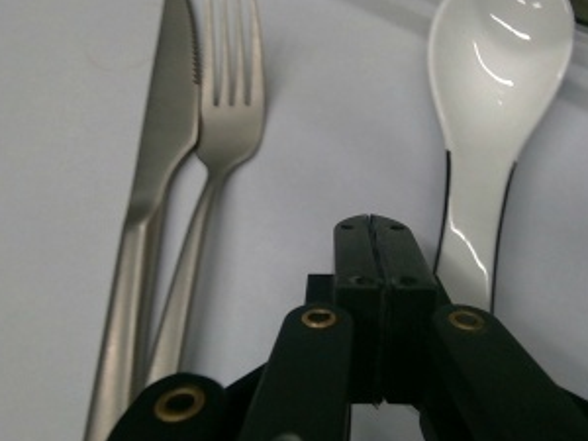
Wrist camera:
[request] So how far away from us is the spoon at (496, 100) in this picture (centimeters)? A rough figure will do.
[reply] 13 cm or so.
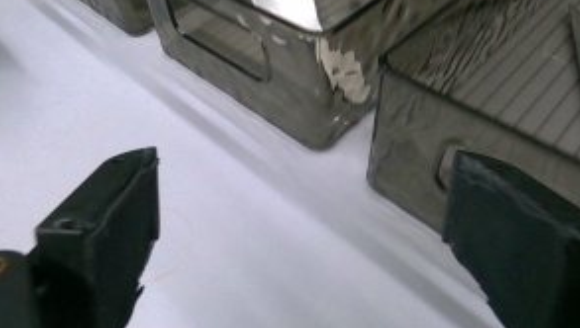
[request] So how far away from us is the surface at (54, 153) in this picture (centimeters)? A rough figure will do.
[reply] 24 cm or so.
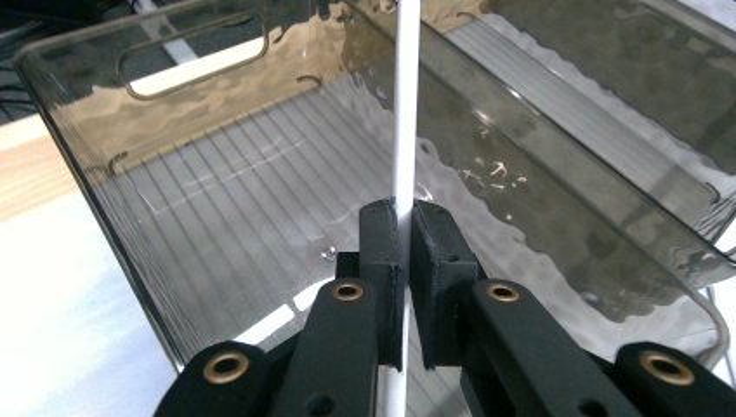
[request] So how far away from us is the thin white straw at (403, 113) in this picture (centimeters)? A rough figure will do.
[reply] 12 cm or so.
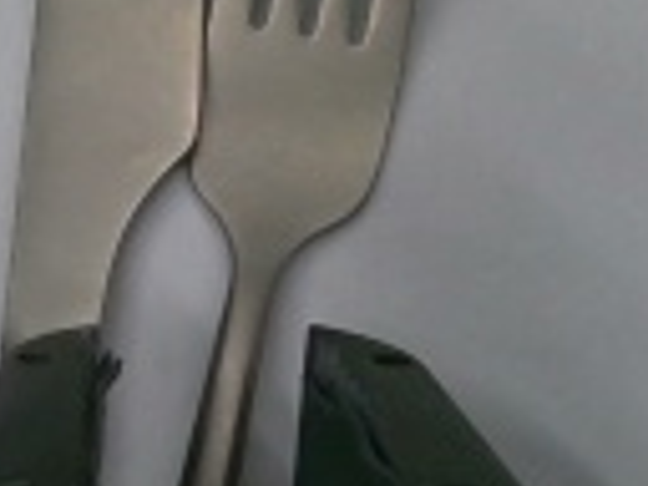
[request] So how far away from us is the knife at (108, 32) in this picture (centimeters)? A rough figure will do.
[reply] 13 cm or so.
